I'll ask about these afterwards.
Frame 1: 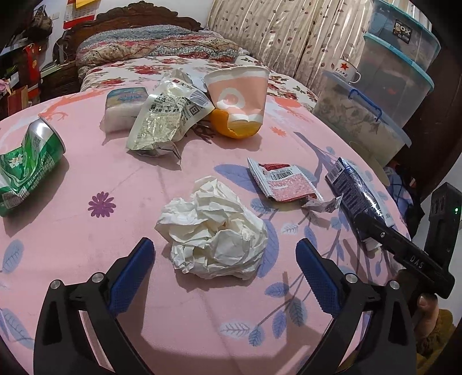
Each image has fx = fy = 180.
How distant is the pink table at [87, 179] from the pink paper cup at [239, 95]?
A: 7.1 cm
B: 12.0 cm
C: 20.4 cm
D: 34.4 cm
C
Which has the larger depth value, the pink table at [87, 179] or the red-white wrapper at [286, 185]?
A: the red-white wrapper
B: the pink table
A
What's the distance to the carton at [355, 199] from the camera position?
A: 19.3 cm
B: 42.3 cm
A
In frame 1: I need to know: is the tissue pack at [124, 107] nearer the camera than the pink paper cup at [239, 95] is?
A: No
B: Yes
B
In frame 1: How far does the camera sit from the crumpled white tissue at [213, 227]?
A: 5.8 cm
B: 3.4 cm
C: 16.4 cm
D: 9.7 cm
D
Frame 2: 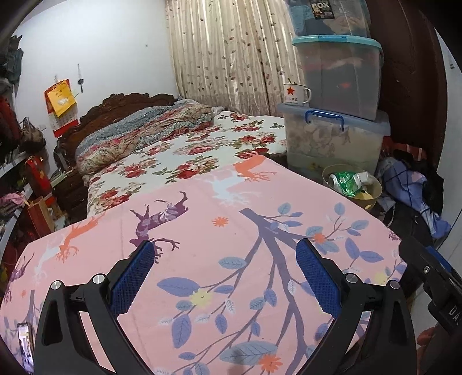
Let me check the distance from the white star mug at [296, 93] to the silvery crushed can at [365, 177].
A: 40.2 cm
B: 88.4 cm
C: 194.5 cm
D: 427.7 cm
A
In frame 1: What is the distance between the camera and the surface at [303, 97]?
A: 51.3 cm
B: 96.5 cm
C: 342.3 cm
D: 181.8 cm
B
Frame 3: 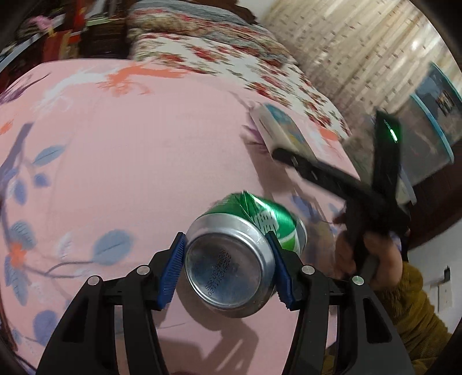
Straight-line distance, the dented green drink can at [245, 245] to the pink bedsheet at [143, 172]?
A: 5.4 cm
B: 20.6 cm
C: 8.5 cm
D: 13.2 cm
D
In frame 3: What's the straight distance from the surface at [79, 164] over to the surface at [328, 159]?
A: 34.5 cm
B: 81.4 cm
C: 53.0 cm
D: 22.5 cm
C
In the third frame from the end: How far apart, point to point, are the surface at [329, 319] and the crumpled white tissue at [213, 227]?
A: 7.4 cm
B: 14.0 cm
B
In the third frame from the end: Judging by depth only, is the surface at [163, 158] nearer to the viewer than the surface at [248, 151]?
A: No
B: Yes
B
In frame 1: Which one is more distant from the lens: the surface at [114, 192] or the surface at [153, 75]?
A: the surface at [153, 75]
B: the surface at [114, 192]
A
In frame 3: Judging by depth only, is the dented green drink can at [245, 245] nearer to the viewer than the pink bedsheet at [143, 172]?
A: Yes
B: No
A
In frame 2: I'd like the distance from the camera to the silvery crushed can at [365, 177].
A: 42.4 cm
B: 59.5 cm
A
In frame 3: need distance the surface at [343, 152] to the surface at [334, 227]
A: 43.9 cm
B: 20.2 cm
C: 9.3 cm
A
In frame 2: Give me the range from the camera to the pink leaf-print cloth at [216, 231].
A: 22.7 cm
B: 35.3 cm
B
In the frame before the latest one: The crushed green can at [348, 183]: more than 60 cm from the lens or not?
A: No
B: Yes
A
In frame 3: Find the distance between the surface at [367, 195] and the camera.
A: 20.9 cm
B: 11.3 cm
B
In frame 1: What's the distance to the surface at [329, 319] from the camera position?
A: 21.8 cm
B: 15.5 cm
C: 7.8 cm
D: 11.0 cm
D
